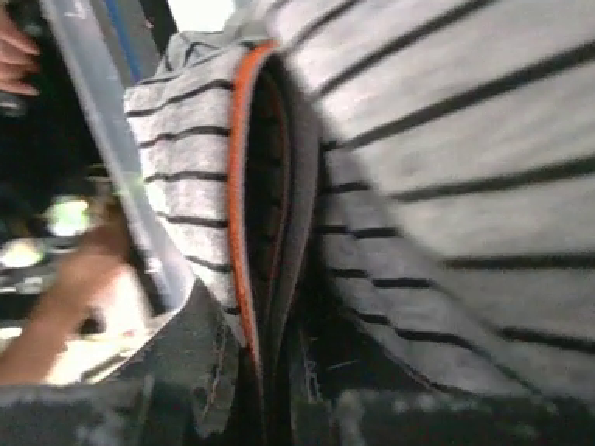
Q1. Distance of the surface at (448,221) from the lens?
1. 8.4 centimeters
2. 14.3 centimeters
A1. 1. 8.4 centimeters

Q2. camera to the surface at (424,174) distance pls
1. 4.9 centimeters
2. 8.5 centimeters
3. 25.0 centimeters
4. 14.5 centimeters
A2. 2. 8.5 centimeters

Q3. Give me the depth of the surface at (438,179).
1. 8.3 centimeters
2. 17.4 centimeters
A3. 1. 8.3 centimeters

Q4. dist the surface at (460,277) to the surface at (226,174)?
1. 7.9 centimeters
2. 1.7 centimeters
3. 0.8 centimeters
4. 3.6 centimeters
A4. 4. 3.6 centimeters

